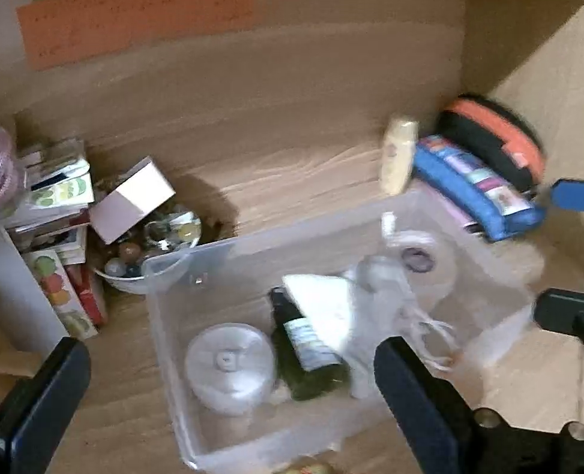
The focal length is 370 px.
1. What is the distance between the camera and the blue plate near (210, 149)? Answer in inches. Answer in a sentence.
I can't find the blue plate in this picture.
2. Point to a white round case, then give the depth in inches.
(231, 375), 9.3 inches
3. Point to a dark green bottle, then give the depth in inches.
(306, 350), 9.5 inches
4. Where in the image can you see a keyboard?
I don't see the keyboard anywhere in the frame.
5. Where in the image can you see a white tape roll?
(423, 263)
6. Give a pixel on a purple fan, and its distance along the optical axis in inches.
The camera can't see the purple fan from here.
7. How far from the camera would you say the spot at pixel (321, 60) is? Answer in inches. Tell me briefly.
Maybe 14.2 inches.
8. Quick one: depth of the spot at pixel (414, 272)? Answer in inches. Answer in a sentence.
The camera is 10.6 inches from the spot at pixel (414, 272).
